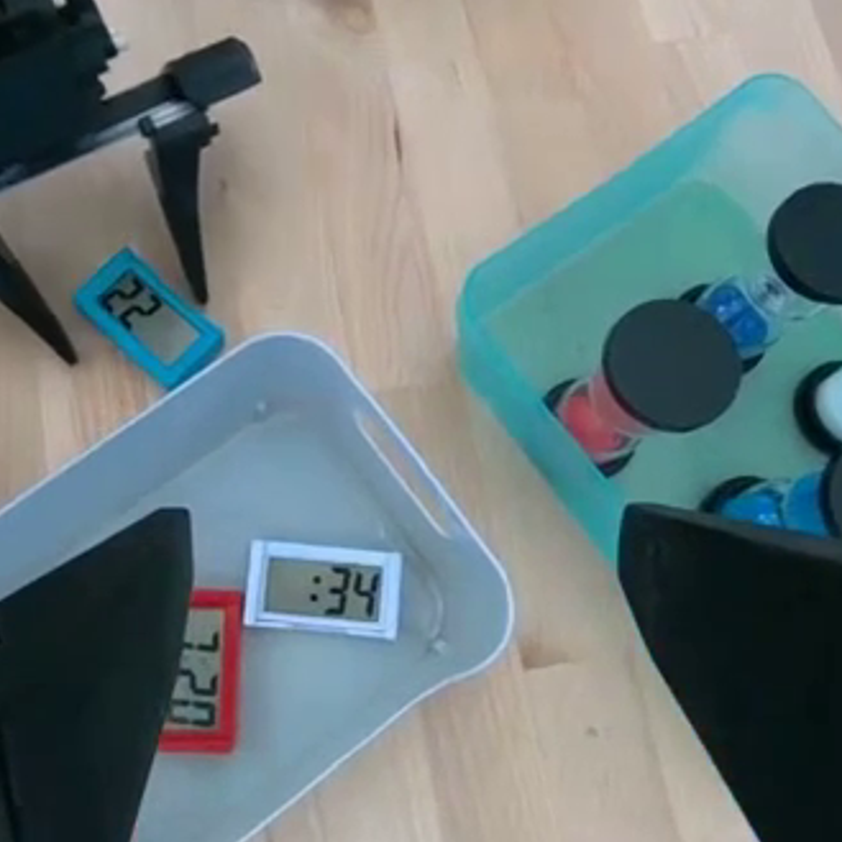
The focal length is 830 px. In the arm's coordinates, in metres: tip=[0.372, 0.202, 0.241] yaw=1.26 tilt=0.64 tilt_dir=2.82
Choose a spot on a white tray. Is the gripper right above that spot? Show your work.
White tray: at (272, 449)
Spot straight below the gripper: (361, 611)
Offset right in the picture ≈ -0.039 m
Offset up in the picture ≈ 0.069 m
Picture right, in the arm's axes = (cos(yaw), sin(yaw)) = (cos(1.26), sin(1.26)) = (0.306, 0.952)
Picture up, in the arm's axes = (-sin(yaw), cos(yaw)) = (-0.952, 0.306)
Move = offset right · picture right + offset up · picture up = -0.039 · (0.306, 0.952) + 0.069 · (-0.952, 0.306) = (-0.078, -0.016) m
Goal = tip + move = (0.372, 0.202) + (-0.078, -0.016) = (0.294, 0.186) m
Distance to move = √((-0.078)² + (-0.016)²) = 0.080 m
Lined up (within 0.02 m)? 0.080 ≥ 0.02, so no
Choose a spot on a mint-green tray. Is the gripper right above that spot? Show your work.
Mint-green tray: at (659, 231)
Spot straight below the gripper: (361, 611)
Offset right in the picture ≈ 0.147 m
Offset up in the picture ≈ 0.182 m
Picture right, in the arm's axes = (cos(yaw), sin(yaw)) = (cos(1.26), sin(1.26)) = (0.306, 0.952)
Picture up, in the arm's axes = (-sin(yaw), cos(yaw)) = (-0.952, 0.306)
Move = offset right · picture right + offset up · picture up = 0.147 · (0.306, 0.952) + 0.182 · (-0.952, 0.306) = (-0.128, 0.196) m
Goal = tip + move = (0.372, 0.202) + (-0.128, 0.196) = (0.244, 0.398) m
Distance to move = √((-0.128)² + 0.196²) = 0.234 m
Lined up (within 0.02 m)? 0.234 ≥ 0.02, so no
